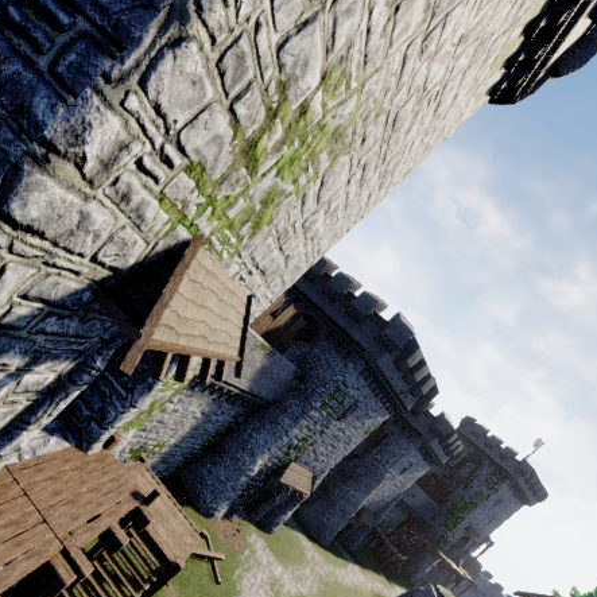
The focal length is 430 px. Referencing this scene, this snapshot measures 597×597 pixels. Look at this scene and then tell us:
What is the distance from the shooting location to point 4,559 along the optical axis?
524cm

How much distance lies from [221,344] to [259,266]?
1.75 meters

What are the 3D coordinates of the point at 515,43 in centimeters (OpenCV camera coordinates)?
(463, -546, 1056)

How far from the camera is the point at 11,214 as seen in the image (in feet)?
10.3

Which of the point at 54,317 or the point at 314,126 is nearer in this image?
the point at 54,317

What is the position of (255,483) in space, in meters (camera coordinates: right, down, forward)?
(-2.95, 12.49, 27.80)

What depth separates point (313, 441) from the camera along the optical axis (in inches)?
1147

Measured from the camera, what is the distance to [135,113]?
11.1ft

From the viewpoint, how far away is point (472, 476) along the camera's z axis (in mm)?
63583

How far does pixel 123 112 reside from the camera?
3.29 metres

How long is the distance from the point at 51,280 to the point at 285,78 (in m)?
3.11

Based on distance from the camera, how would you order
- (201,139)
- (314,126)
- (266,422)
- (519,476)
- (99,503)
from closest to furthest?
(201,139)
(314,126)
(99,503)
(266,422)
(519,476)

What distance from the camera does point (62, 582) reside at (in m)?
5.84

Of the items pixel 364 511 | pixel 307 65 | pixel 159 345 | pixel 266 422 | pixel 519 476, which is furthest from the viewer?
pixel 519 476

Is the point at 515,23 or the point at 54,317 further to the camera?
the point at 515,23

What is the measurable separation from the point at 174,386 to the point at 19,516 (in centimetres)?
532

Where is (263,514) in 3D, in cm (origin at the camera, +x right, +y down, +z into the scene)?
(-268, 1622, 3080)

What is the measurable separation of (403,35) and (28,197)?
5069 mm

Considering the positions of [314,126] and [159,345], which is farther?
[314,126]

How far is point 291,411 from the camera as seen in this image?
87.0 feet

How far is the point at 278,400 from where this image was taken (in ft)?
89.0

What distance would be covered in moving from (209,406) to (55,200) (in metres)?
19.6

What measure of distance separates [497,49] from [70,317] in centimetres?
986
